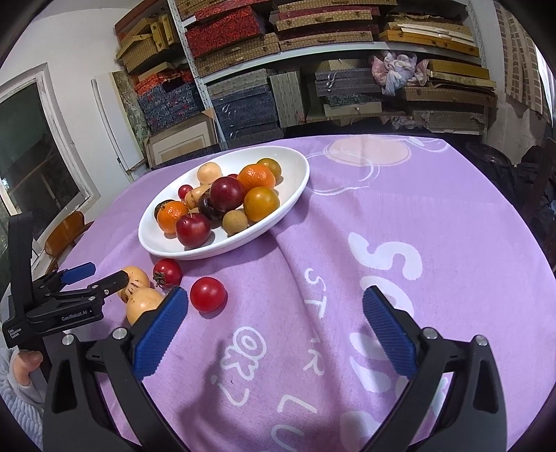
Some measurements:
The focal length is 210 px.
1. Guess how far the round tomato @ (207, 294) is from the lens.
166 millimetres.
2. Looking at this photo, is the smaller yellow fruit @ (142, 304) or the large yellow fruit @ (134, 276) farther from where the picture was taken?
The large yellow fruit.
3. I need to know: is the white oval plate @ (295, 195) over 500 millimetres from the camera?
No.
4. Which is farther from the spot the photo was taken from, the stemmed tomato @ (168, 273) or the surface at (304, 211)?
The surface at (304, 211).
